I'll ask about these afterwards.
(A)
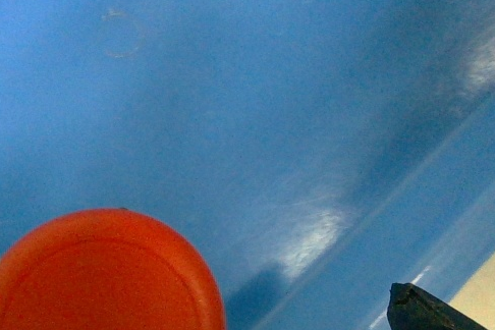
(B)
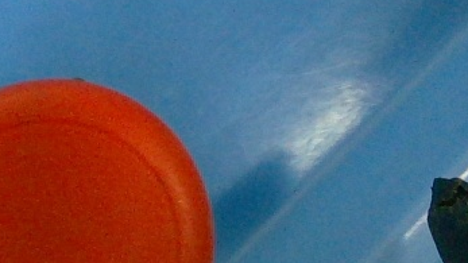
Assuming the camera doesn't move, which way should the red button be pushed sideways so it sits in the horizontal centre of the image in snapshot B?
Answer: right
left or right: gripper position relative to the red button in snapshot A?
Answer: right
